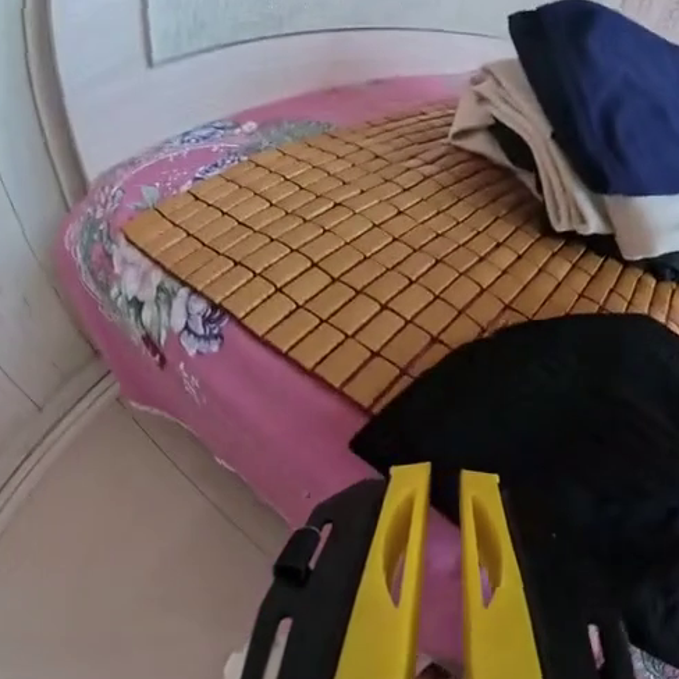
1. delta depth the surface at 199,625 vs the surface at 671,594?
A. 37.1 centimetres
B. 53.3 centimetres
B. 53.3 centimetres
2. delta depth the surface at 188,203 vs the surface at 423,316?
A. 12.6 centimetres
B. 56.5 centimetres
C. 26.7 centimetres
A. 12.6 centimetres
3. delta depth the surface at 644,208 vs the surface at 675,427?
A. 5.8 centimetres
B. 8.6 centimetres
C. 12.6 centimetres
C. 12.6 centimetres
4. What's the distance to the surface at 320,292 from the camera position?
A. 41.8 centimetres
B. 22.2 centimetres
A. 41.8 centimetres
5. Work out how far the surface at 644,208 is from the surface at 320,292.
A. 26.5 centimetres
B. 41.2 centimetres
B. 41.2 centimetres
